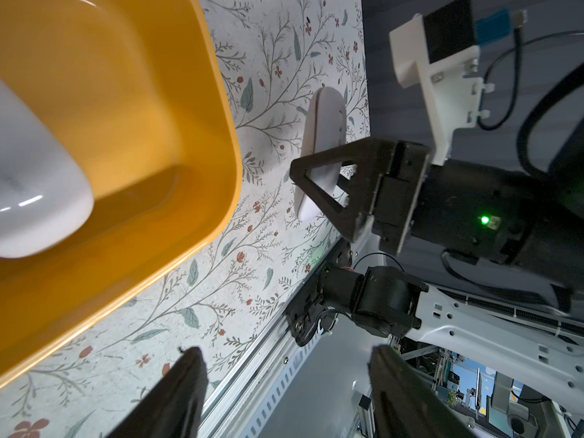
Tell me if the spot at (79, 279) is beyond 22 cm from the camera.

no

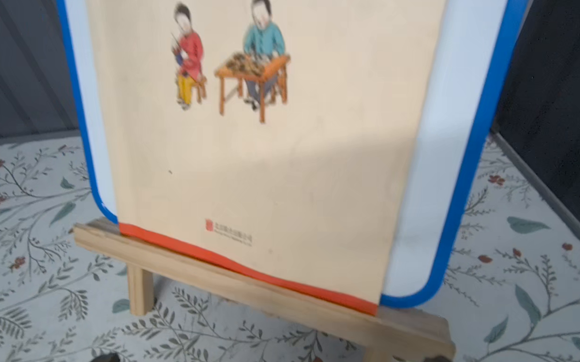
Tell me if the spot at (84, 3) is beyond 30 cm from the camera.

no

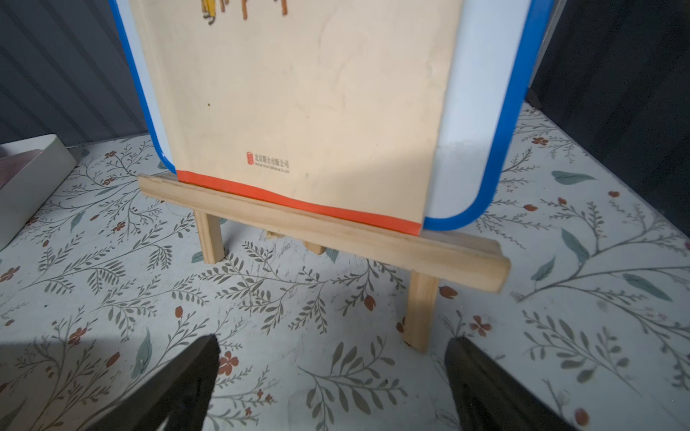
Tell me if the spot at (176, 54) is beyond 6 cm from the camera.

yes

